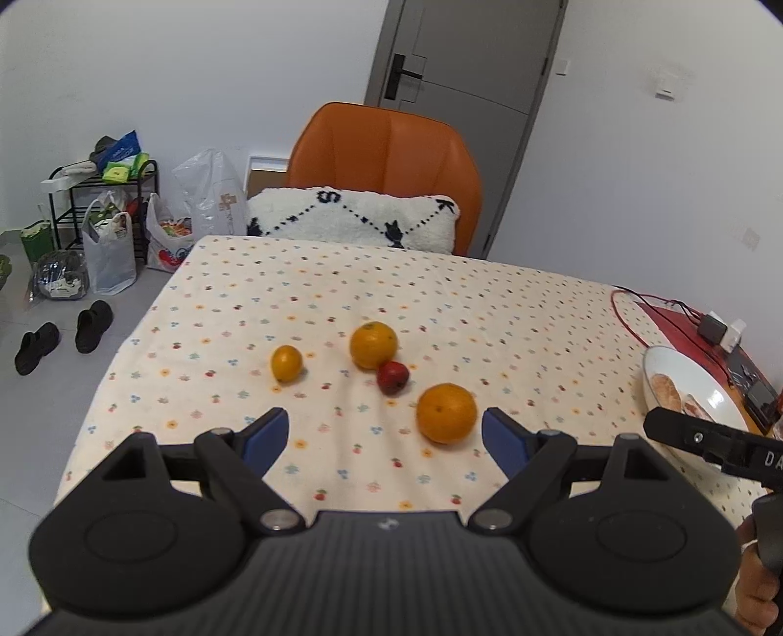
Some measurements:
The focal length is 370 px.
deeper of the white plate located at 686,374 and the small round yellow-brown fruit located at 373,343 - the white plate
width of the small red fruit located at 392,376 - 2.5 centimeters
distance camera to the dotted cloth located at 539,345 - 37.8 centimeters
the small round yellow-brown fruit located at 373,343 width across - 3.9 centimeters
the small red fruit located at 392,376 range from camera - 26.9 centimeters
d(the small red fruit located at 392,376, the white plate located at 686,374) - 40.8 centimeters
